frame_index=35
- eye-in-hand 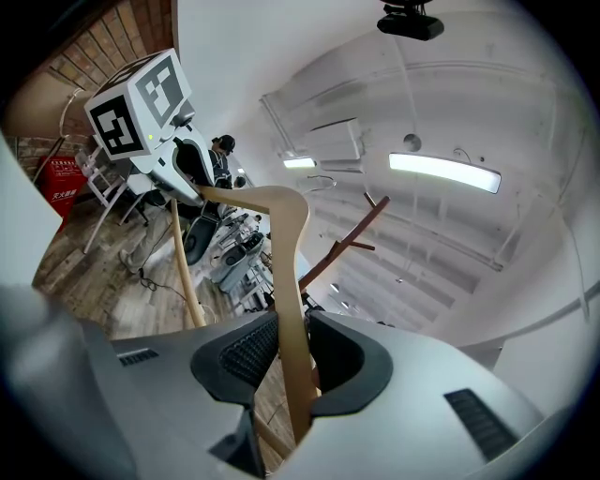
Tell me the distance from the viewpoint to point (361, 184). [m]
2.68 m
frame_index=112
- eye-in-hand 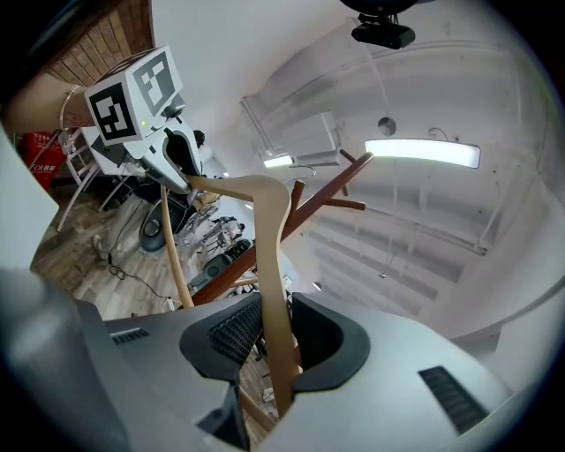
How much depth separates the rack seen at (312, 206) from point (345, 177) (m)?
0.04 m
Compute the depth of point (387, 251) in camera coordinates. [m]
2.71 m
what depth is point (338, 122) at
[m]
1.61 m
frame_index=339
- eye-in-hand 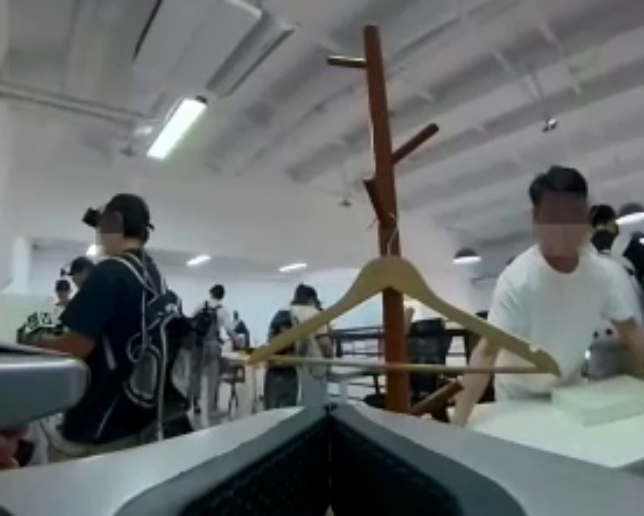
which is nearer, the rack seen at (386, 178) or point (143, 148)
the rack seen at (386, 178)
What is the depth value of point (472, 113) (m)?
3.70 m
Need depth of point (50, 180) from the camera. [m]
3.30 m
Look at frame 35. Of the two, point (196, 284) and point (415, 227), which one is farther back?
point (415, 227)
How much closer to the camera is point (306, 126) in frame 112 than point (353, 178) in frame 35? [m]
1.19 m
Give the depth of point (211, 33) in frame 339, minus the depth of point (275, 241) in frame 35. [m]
1.60 m
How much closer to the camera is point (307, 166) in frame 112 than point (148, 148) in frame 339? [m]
0.87 m
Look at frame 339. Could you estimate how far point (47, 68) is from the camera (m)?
2.36 m
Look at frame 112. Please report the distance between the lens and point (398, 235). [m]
2.23 m
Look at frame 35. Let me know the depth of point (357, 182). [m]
2.72 m
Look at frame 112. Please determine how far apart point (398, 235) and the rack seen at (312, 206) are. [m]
3.06 m
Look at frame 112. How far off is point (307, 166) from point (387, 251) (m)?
2.75 m
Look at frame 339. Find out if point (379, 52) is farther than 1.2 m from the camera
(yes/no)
no
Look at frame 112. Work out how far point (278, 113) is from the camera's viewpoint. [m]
2.24 m
